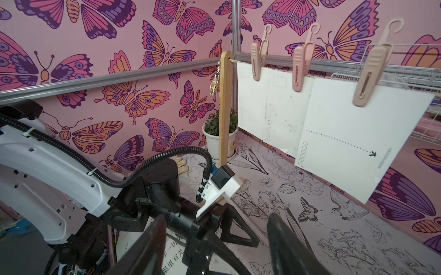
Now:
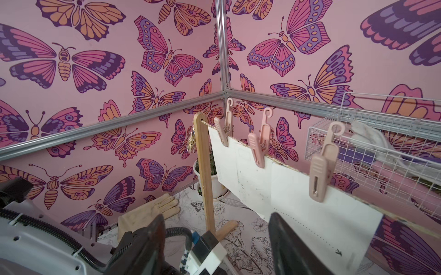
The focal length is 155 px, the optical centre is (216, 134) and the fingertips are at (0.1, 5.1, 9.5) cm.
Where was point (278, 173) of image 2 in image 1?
[319, 89]
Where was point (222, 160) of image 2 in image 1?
[249, 98]
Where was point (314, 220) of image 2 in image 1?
[349, 130]
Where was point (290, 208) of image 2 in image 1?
[324, 125]
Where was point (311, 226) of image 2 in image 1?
[344, 137]
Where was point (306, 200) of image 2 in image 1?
[345, 110]
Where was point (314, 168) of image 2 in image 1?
[371, 62]
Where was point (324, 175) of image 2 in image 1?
[379, 69]
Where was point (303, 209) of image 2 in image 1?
[338, 122]
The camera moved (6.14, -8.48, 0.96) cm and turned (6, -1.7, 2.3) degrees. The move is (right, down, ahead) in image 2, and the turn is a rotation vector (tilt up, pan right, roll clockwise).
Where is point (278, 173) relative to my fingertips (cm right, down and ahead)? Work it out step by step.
Match in image 1: (319, 89)
Lens distortion: small, but non-square pixels can throw off triangulation
Depth by eye ≈ 19.8 cm
Right of the camera ≈ 8.0 cm
Down from the camera ≈ 4.6 cm
From the fingertips = (right, down, depth) - fingertips = (8.0, 4.6, 19.8) - (0.1, 5.1, 9.5) = (7.9, -0.5, 10.3) cm
Between the fingers? no
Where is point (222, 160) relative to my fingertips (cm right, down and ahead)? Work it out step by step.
Match in image 1: (249, 98)
Lens distortion: small, but non-square pixels can throw off triangulation
Depth by eye ≈ 31.2 cm
Right of the camera ≈ 1.1 cm
Down from the camera ≈ 4.8 cm
From the fingertips = (right, down, depth) - fingertips = (1.1, 4.8, 31.2) - (0.1, 5.1, 9.5) = (1.0, -0.3, 21.7) cm
Between the fingers? no
